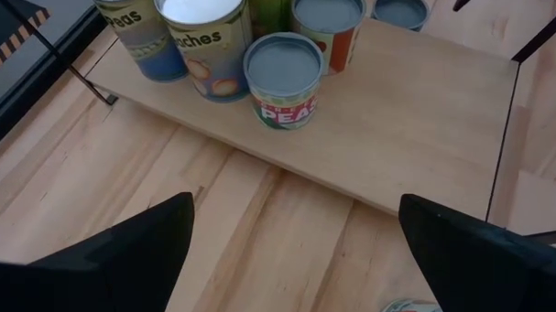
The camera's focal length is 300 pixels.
What distance is the spot at x=8, y=117 from the camera at? Give it in centimetres. No need to be exact. 33 cm
What distance is the spot at x=444, y=24 from the camera at? Give it in centimetres. No need to be exact. 39 cm
What distance is the spot at x=271, y=63 from the camera at? Give it in centimetres. No need to be exact. 25 cm
What distance is the spot at x=132, y=306 from the camera at? Give it in centimetres. No need to be exact. 7 cm
What distance is the spot at x=525, y=105 from the camera at? Give it in centimetres. No need to be exact. 34 cm
What distance is the spot at x=289, y=223 from the camera at? Give it in centimetres. No need to be exact. 29 cm
In three-dimensional space, how far apart are the spot at x=8, y=117 and the spot at x=444, y=24? Give it in centimetres. No need to be exact. 55 cm
